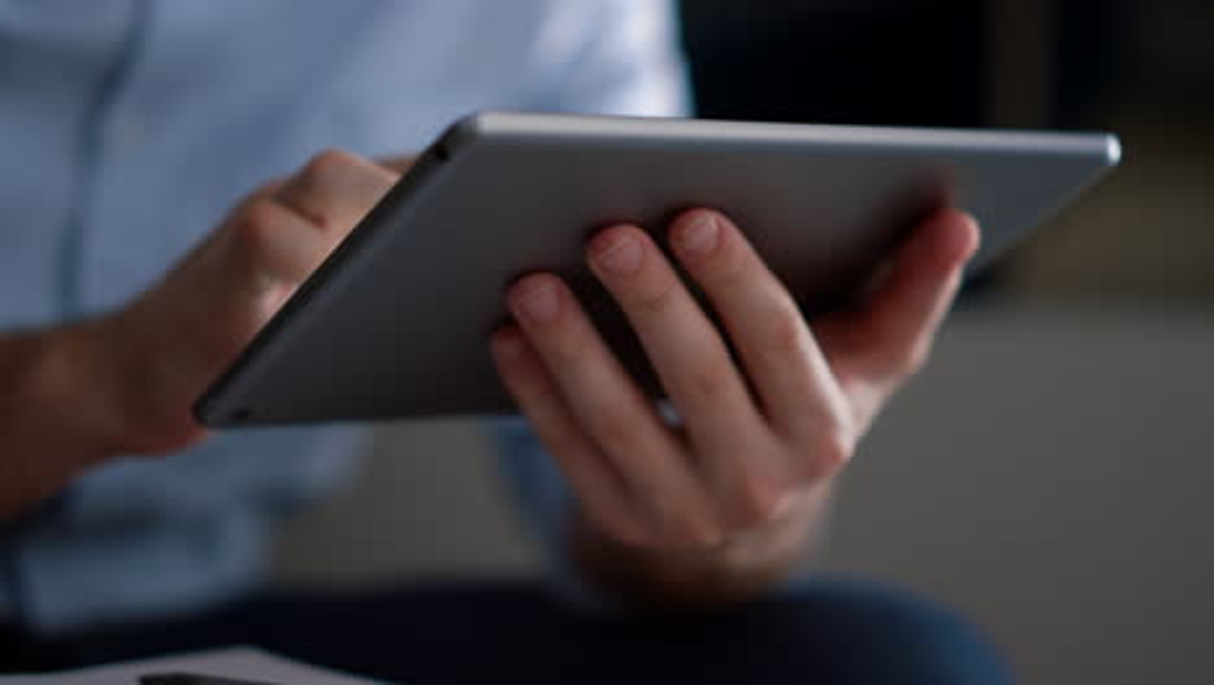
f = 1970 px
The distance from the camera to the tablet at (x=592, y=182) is 47.4 centimeters.
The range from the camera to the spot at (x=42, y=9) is 70.3 centimeters.
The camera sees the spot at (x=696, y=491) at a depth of 59.6 centimeters.
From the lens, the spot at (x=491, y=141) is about 44.1 centimeters away.
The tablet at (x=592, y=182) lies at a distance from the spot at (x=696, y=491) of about 15.0 centimeters.
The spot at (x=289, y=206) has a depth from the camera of 54.4 centimeters.
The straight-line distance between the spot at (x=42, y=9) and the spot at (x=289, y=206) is 21.1 centimeters.
